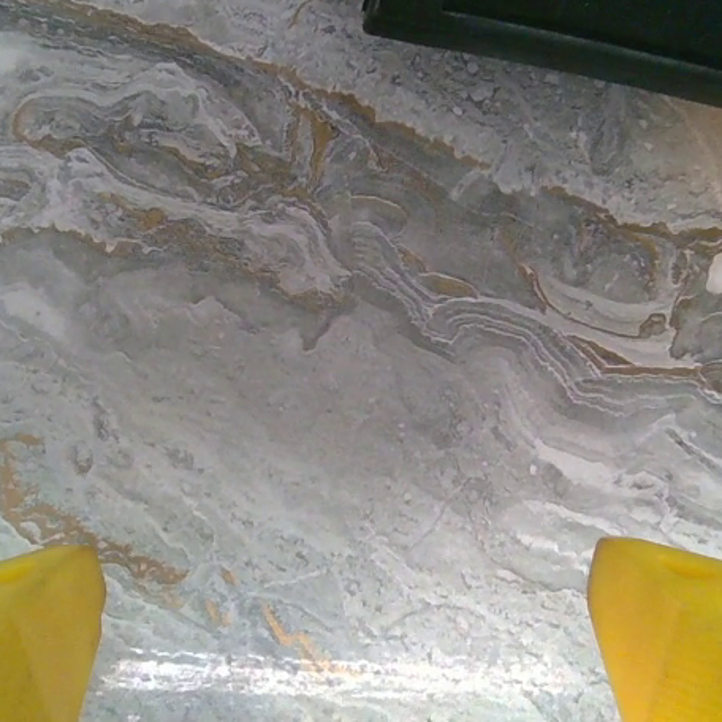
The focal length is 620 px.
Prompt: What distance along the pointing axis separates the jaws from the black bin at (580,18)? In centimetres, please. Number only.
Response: 9.4

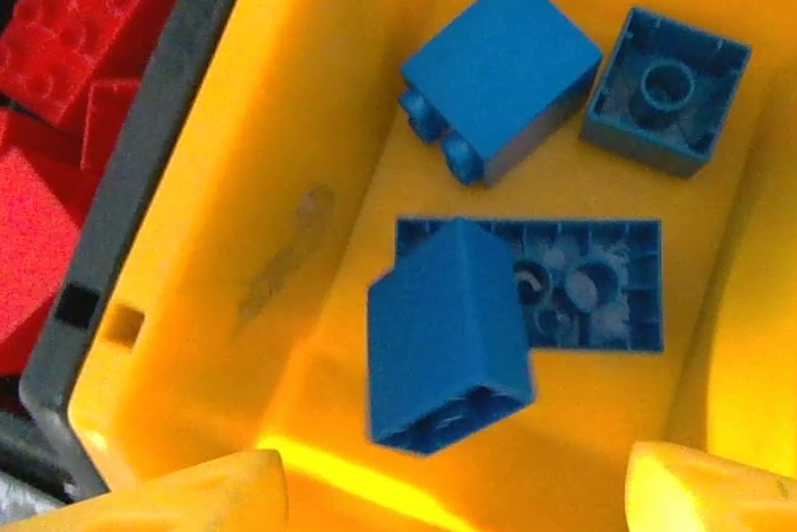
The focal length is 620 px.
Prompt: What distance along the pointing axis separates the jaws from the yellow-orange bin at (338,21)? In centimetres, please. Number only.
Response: 6.1

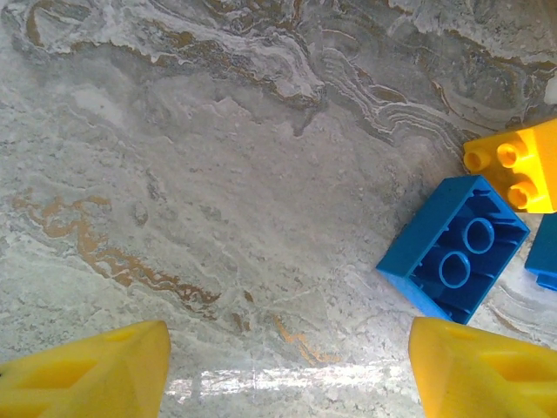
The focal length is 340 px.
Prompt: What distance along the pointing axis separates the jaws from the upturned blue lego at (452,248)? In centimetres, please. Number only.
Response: 3.8

